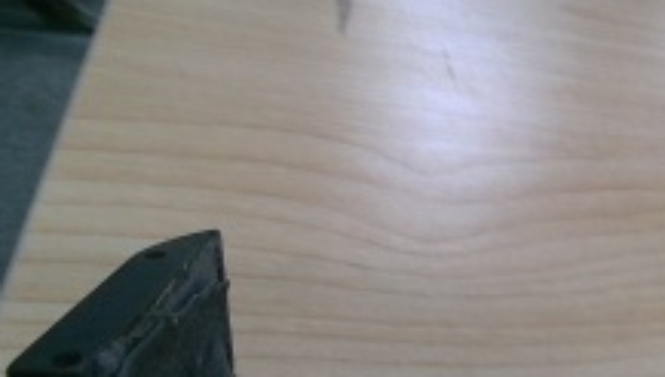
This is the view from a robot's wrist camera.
larger camera distance the spot at (255, 314) or the spot at (283, 170) = spot at (283, 170)
table (x, y) = (513, 167)
dist the spot at (433, 154) to the spot at (90, 265) (metres) = 0.091
